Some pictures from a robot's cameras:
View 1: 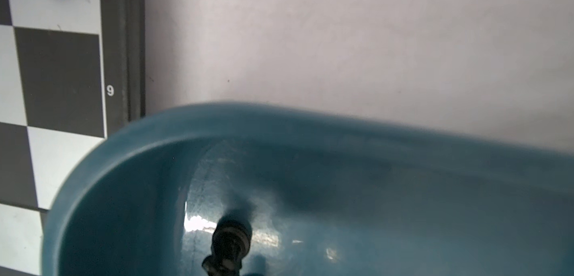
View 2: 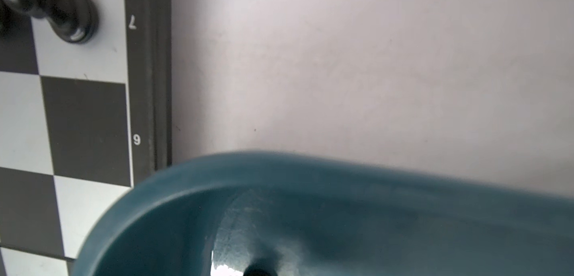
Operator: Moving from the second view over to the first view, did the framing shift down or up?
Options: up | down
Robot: down
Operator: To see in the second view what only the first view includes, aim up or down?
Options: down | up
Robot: down
